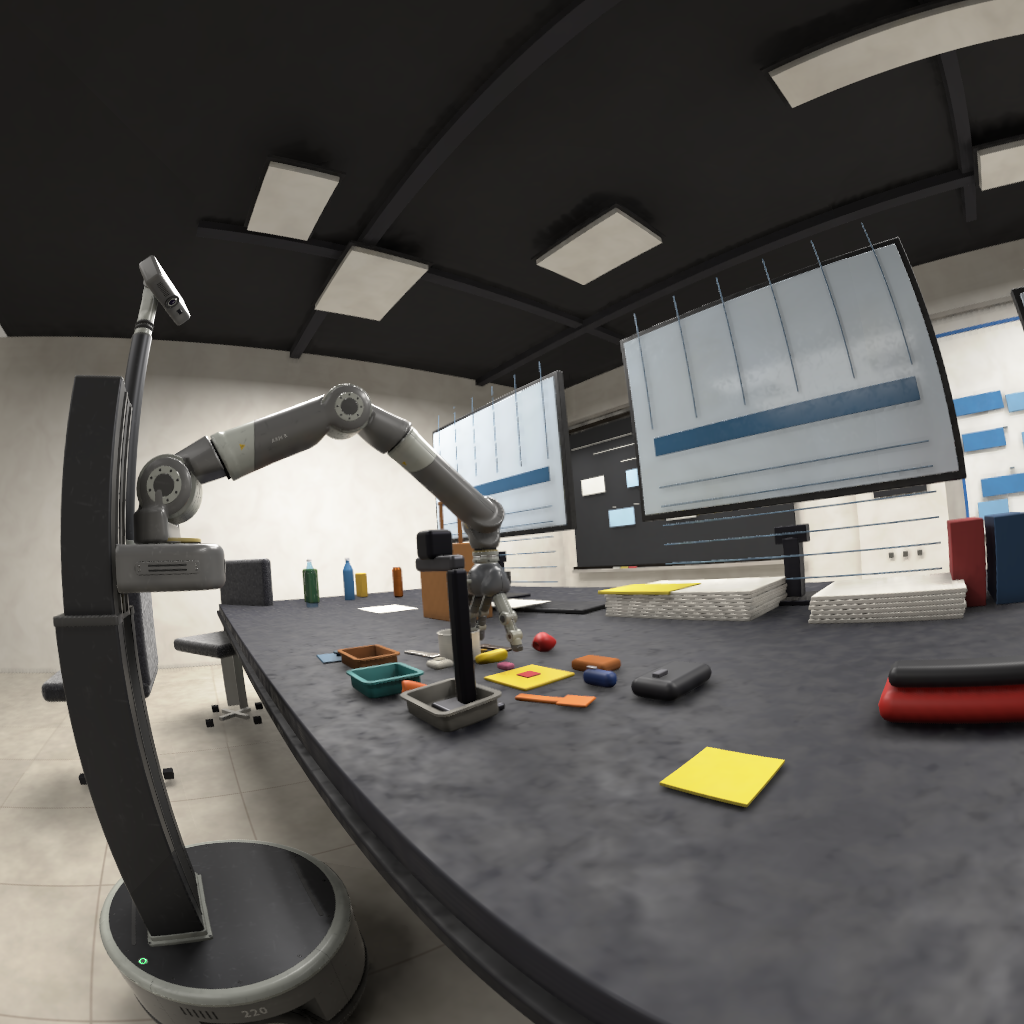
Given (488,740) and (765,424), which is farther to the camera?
(765,424)

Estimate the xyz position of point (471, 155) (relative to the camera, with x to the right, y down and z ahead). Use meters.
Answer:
(-0.256, -2.252, 2.354)

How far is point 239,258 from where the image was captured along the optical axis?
296.6 cm

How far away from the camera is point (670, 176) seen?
2542mm

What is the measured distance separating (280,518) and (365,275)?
265.6 cm

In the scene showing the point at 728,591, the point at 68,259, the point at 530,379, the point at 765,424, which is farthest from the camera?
the point at 530,379

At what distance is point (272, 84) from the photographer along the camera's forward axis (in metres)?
1.492

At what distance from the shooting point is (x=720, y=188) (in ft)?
8.547

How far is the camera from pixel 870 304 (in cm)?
109.5

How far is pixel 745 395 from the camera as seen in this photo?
4.915ft

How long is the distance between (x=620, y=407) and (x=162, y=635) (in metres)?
6.076

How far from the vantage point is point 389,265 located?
318.4 centimetres

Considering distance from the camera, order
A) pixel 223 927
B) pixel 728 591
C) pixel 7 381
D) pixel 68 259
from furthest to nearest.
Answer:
1. pixel 7 381
2. pixel 68 259
3. pixel 728 591
4. pixel 223 927

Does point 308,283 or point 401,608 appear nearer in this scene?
point 401,608

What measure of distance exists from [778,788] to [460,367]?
240.65 inches

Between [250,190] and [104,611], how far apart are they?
308.3 centimetres

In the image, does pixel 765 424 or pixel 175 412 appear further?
pixel 175 412

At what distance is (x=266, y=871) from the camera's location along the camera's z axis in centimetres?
76.1

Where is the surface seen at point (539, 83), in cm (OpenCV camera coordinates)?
(14.9, -232.9, 178.7)

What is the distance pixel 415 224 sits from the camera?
3014 mm

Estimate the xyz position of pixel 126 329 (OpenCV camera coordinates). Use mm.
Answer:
(-4000, -1894, 3431)

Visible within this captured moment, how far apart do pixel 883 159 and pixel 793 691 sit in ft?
12.359

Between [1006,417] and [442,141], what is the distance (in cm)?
493.5
